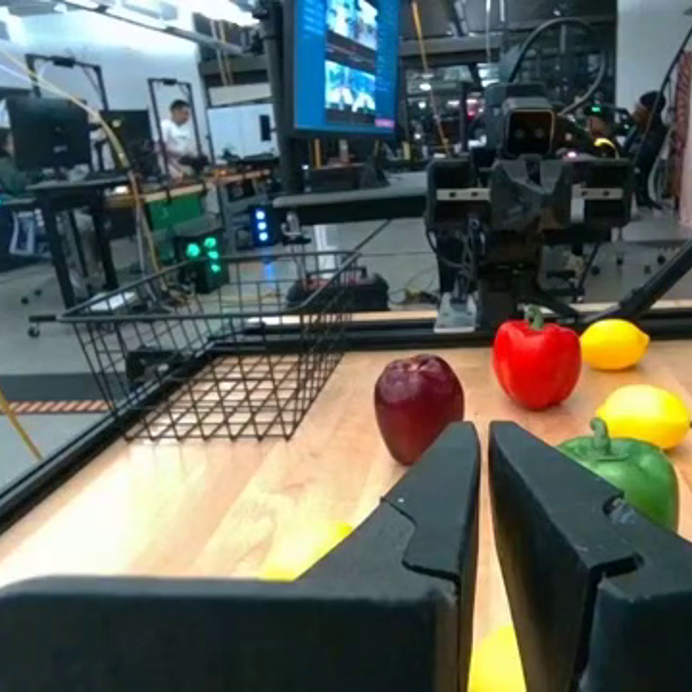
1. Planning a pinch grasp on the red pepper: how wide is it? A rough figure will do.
83 mm
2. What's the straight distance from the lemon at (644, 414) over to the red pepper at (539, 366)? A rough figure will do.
106 mm
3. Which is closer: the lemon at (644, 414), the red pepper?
the lemon
